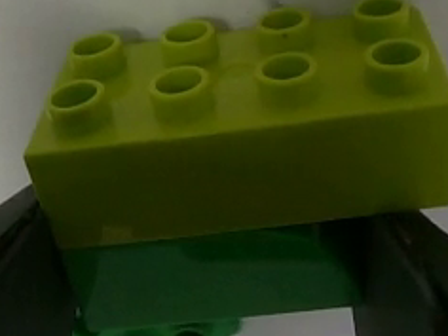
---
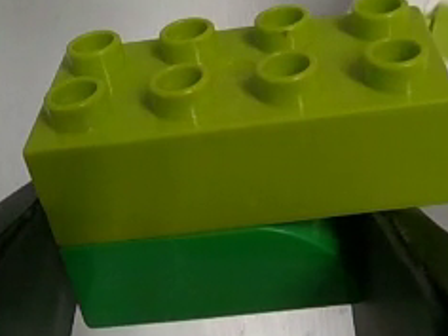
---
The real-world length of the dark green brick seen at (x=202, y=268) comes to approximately 1.8 inches.
